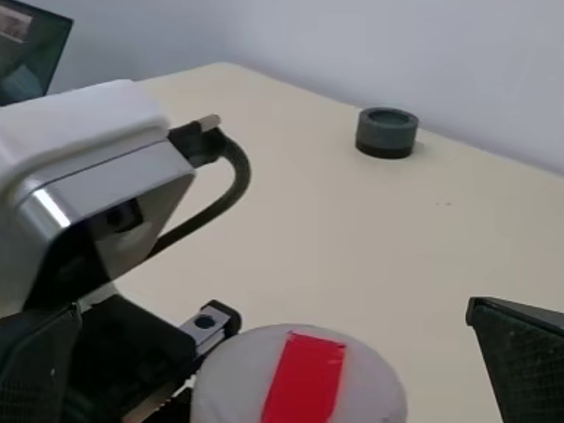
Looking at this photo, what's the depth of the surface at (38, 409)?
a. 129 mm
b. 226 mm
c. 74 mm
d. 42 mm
c.
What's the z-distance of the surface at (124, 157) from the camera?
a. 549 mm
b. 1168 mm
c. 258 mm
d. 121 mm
d.
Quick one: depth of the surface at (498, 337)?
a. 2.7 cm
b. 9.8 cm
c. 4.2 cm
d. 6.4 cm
b.
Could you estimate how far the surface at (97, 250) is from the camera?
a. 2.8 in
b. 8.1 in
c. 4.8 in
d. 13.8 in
c.
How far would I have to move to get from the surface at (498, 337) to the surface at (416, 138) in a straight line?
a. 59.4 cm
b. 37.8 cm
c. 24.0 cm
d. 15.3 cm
a.
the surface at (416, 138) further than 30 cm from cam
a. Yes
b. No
a.
